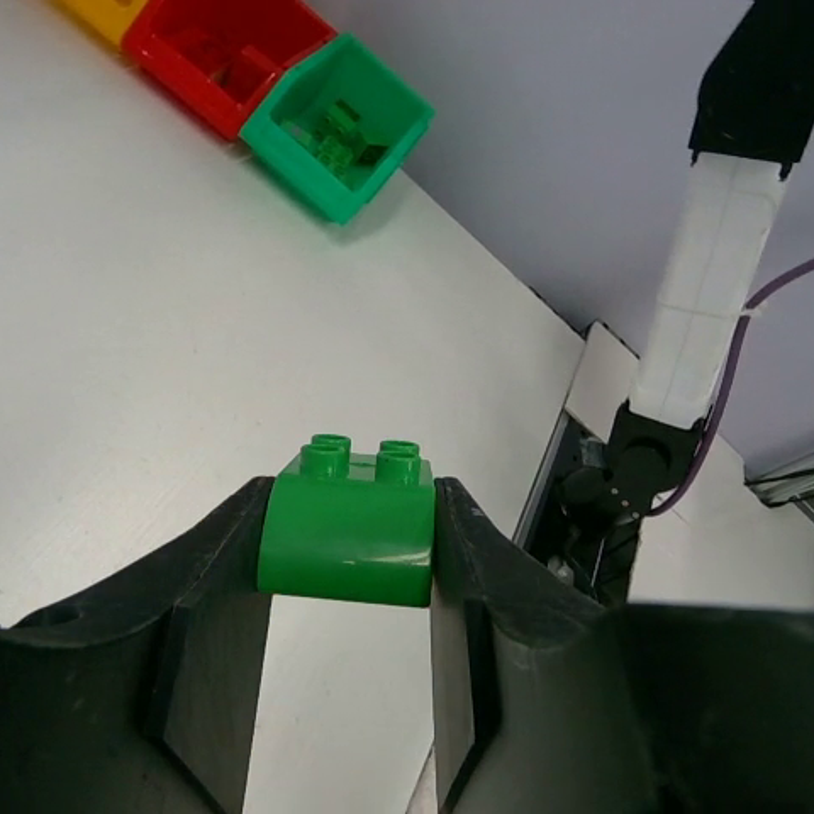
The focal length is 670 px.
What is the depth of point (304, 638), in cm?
41.0
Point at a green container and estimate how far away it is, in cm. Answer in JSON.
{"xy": [340, 119], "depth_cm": 65.5}
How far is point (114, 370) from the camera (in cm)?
43.1
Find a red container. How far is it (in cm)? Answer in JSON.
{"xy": [219, 51], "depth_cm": 60.9}
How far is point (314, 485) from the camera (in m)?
0.12
